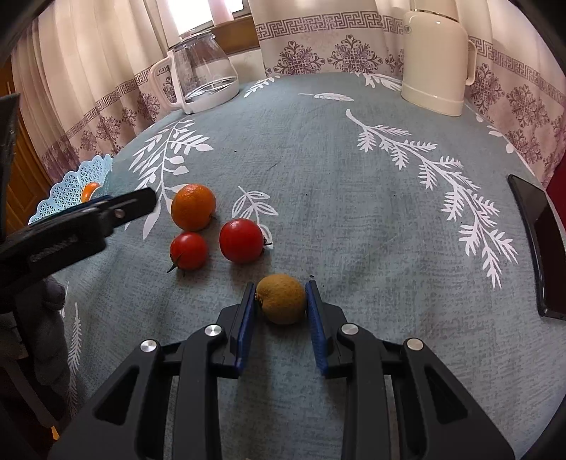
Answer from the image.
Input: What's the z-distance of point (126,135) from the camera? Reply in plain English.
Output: 68 centimetres or so.
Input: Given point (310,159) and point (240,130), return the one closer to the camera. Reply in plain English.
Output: I'd say point (310,159).
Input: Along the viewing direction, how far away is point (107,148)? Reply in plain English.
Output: Estimated at 79 centimetres.
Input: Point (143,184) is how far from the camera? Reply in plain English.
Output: Somewhere near 25 centimetres.
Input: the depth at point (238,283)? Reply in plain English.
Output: Close to 14 centimetres.
